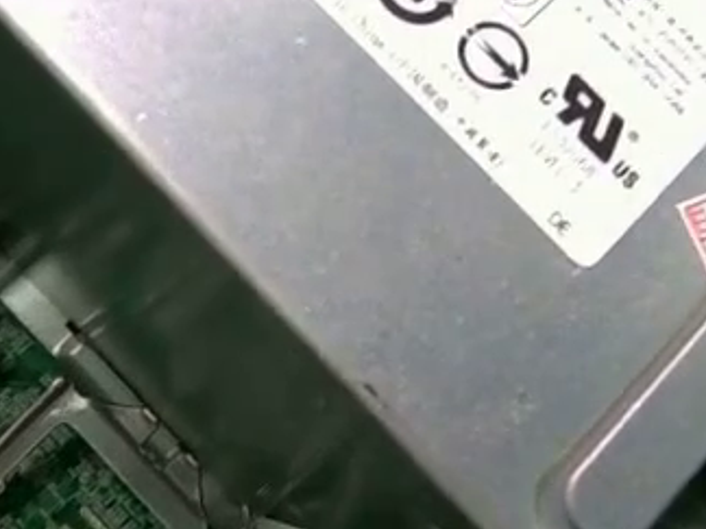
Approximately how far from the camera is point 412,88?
2.67 inches

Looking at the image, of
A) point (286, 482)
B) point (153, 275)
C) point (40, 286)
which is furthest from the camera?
point (40, 286)

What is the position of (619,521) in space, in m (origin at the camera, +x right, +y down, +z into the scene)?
(0.019, 0.019, 0.064)

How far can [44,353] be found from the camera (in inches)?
7.46

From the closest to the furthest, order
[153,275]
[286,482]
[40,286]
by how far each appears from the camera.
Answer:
[153,275] < [286,482] < [40,286]

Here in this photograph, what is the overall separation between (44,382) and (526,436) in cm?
14.9

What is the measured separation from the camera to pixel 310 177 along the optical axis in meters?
0.064

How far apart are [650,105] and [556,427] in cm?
2.7

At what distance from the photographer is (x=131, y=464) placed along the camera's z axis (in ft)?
0.610

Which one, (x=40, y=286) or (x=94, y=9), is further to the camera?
(x=40, y=286)

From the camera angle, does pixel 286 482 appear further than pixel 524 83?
Yes

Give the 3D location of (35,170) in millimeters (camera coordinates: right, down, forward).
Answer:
(-36, -11, 95)

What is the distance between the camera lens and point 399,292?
0.064 m

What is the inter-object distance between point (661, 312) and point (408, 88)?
0.084 ft

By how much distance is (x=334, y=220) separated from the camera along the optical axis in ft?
0.209

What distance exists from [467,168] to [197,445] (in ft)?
0.391

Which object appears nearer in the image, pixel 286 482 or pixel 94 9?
pixel 94 9

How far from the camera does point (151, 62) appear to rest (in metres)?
0.063

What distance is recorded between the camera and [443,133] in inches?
2.66

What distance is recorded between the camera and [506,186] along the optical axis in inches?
2.68

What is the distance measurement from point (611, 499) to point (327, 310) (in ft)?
0.081

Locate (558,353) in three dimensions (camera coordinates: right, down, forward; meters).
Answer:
(0.015, 0.007, 0.066)

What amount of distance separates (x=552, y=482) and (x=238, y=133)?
34mm
